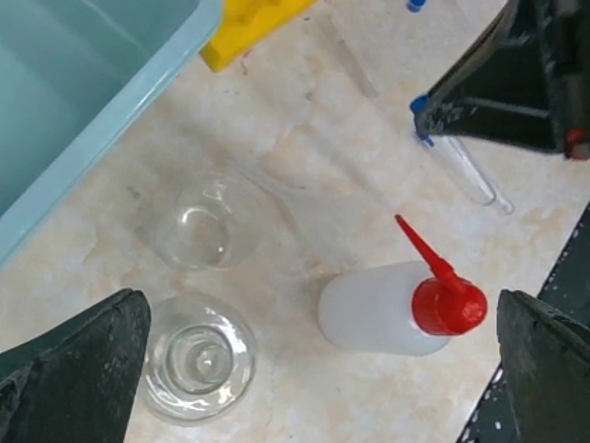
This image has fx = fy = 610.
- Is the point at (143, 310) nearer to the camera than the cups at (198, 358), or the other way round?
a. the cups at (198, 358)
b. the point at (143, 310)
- b.
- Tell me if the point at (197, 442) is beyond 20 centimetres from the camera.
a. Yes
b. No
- a.
